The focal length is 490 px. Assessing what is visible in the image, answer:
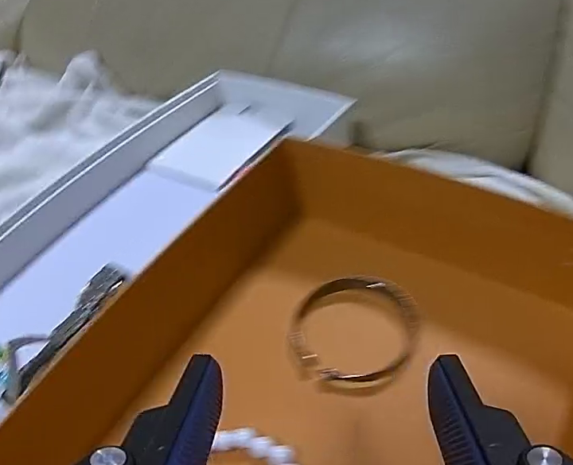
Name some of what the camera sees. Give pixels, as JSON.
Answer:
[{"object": "metal bangle", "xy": [354, 332]}]

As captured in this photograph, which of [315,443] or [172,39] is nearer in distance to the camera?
[315,443]

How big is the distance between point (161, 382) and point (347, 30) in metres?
0.323

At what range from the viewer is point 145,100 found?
1.607ft

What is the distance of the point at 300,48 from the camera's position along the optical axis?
1.360 feet

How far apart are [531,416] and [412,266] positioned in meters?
0.111

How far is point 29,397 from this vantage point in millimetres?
168

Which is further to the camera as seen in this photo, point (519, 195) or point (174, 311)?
point (519, 195)

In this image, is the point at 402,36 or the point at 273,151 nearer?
the point at 273,151

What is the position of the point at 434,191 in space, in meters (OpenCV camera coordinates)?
(0.078, -0.022, 0.249)

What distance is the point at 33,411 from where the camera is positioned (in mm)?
171

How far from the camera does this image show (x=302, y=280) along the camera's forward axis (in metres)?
0.275

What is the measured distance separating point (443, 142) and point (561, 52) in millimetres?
135

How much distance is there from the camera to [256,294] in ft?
0.891

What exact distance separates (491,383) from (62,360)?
7.62 inches

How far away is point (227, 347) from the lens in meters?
0.246

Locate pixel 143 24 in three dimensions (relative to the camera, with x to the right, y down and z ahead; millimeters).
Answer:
(-162, -232, 497)

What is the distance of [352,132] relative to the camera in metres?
0.406
